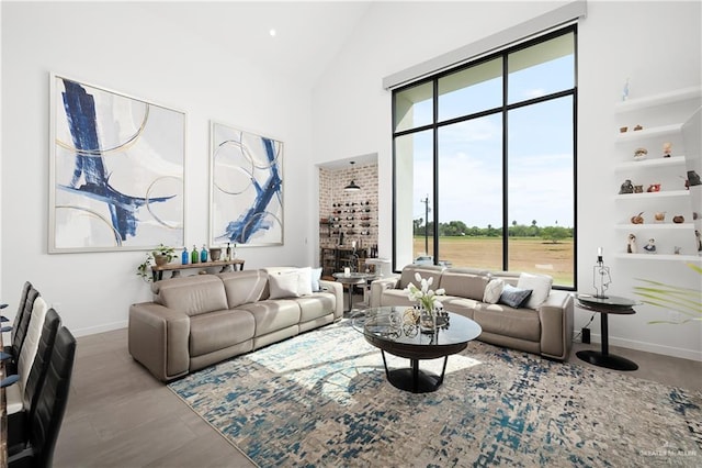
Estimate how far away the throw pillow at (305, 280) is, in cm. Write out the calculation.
Edge pixels: (304, 267), (305, 295)
Actual size ≈ 39.0 cm
Size in pixels = √((305 - 304)² + (295 - 267)²) = 28 px
Focal length ≈ 320 px
Depth = focal length · actual size / size in pixels = 320 · 39.0 / 28 = 445.7 cm
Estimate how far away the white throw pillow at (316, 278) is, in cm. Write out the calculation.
Edge pixels: (317, 267), (315, 292)
Actual size ≈ 35.9 cm
Size in pixels = √((317 - 315)² + (292 - 267)²) = 25 px
Depth = focal length · actual size / size in pixels = 320 · 35.9 / 25 = 459.5 cm
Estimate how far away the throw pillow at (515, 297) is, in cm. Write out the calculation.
Edge pixels: (501, 293), (528, 300)
Actual size ≈ 33.6 cm
Size in pixels = √((528 - 501)² + (300 - 293)²) = 28 px
Depth = focal length · actual size / size in pixels = 320 · 33.6 / 28 = 384.0 cm
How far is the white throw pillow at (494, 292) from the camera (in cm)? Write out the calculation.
Edge pixels: (499, 277), (489, 304)
Actual size ≈ 35.1 cm
Size in pixels = √((499 - 489)² + (304 - 277)²) = 29 px
Depth = focal length · actual size / size in pixels = 320 · 35.1 / 29 = 387.3 cm
